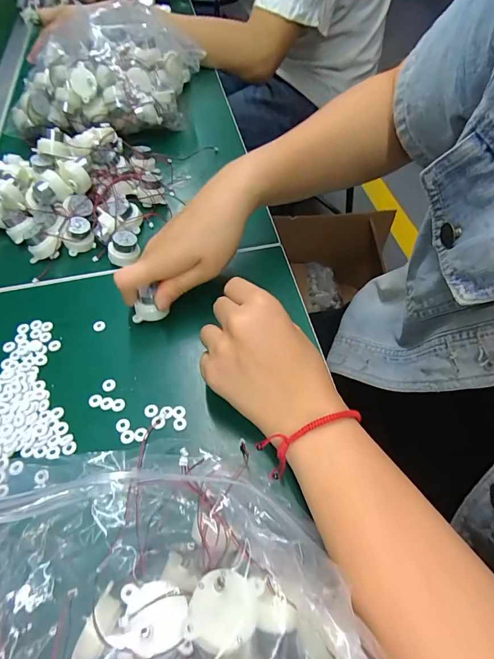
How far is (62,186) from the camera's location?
0.39m

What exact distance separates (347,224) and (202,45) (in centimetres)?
54.7

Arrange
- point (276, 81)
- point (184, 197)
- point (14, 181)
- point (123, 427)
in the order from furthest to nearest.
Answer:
point (276, 81)
point (184, 197)
point (14, 181)
point (123, 427)

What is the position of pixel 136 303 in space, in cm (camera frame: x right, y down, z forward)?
(-10.2, -2.3, 33.6)

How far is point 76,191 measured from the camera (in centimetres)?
39.8

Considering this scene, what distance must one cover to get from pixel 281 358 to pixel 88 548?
17.5 centimetres

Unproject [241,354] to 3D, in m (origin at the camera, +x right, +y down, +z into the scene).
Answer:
(-0.005, 0.018, 0.253)

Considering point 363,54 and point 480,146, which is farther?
point 363,54

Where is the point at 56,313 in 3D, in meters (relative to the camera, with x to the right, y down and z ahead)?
(-0.187, -0.015, 0.356)

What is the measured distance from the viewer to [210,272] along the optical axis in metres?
0.33

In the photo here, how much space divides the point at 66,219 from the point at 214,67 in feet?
1.47

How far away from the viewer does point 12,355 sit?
1.070 feet

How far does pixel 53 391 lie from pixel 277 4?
68.1 centimetres

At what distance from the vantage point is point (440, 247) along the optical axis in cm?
27.4

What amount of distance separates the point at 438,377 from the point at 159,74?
0.51 meters

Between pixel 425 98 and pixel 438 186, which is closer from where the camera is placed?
pixel 438 186

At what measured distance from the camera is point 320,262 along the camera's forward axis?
44.65 inches

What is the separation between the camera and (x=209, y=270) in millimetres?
326

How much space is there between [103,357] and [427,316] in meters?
0.28

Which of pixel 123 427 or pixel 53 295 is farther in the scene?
pixel 53 295

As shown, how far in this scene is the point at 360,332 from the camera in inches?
15.75

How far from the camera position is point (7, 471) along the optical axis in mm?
270

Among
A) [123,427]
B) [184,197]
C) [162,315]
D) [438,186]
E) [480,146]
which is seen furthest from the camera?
[184,197]
